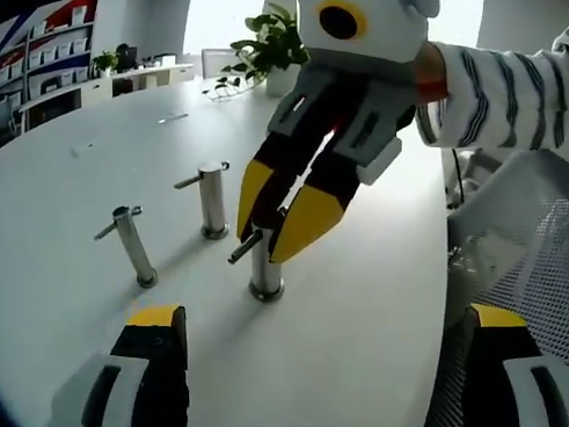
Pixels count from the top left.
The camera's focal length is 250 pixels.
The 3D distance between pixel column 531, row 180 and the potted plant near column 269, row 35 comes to 83.7 cm.
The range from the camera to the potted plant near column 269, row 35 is 67.5 cm.
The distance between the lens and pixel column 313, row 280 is 18.8 cm.
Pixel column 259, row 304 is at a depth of 16.6 cm.
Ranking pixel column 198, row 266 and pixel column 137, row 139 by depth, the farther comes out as pixel column 137, row 139.
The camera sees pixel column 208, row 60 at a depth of 138.2 cm.
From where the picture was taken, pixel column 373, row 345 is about 14.2 cm away.
